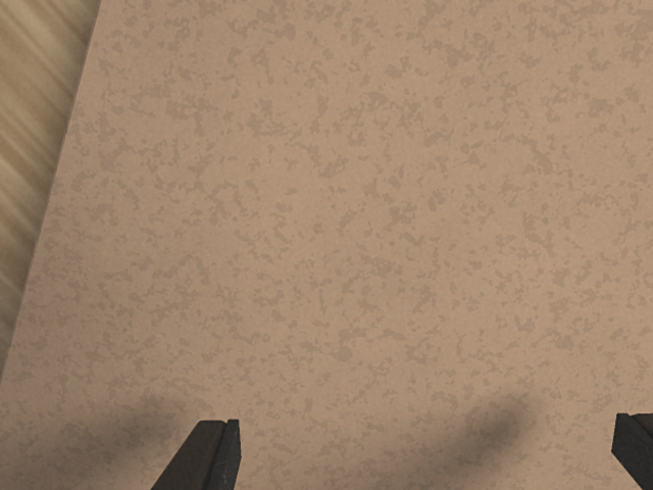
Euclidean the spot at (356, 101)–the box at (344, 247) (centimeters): 3.1
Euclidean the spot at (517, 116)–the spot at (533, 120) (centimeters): 0.3
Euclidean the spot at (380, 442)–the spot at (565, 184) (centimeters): 7.3
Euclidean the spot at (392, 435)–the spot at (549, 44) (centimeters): 9.2
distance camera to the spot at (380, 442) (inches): 4.9
